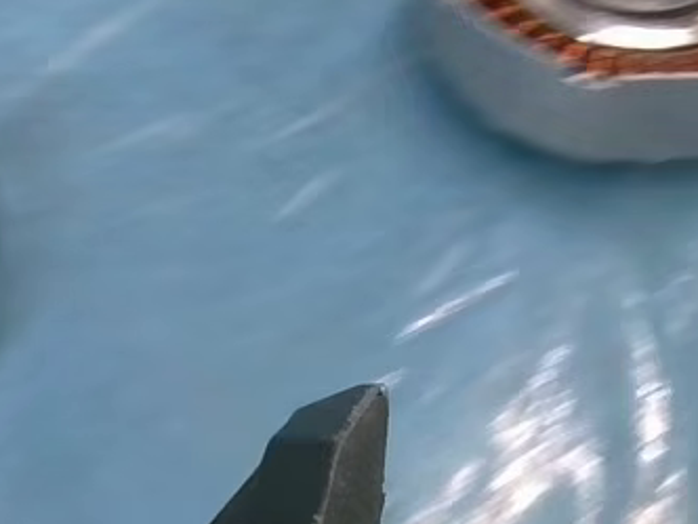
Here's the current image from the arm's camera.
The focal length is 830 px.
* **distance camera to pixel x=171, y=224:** 18 cm
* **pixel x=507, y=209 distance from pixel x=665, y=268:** 4 cm
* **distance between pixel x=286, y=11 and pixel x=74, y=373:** 10 cm
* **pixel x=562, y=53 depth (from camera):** 16 cm
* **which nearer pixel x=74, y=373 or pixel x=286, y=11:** pixel x=74, y=373
